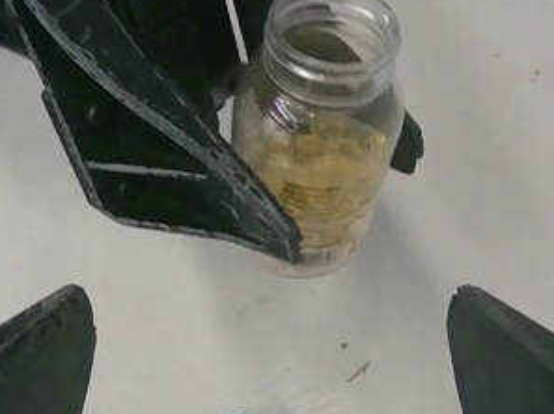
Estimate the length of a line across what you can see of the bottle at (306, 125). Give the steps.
True size ≈ 4.9 cm
Edges: (236, 103), (390, 153)
Size in pixels = sqrt((390 - 236)^2 + (153 - 103)^2) = 162 px
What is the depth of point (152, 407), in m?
0.387
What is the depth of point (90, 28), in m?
0.210
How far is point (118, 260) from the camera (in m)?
0.437
